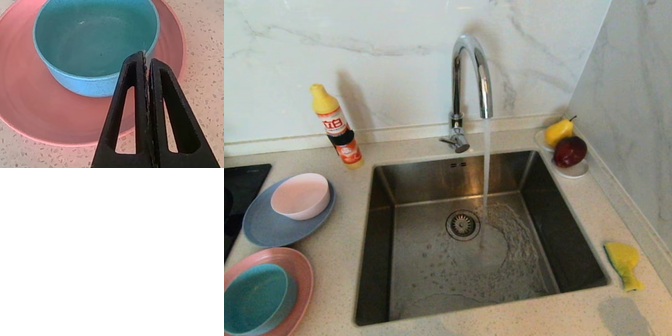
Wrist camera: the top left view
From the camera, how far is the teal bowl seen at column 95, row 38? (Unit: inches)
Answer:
12.1
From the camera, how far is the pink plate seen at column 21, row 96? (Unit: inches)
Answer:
11.3
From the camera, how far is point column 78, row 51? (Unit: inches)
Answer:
11.9
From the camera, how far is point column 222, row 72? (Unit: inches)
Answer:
11.7
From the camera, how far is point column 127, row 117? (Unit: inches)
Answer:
10.1
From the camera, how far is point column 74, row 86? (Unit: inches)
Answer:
9.8
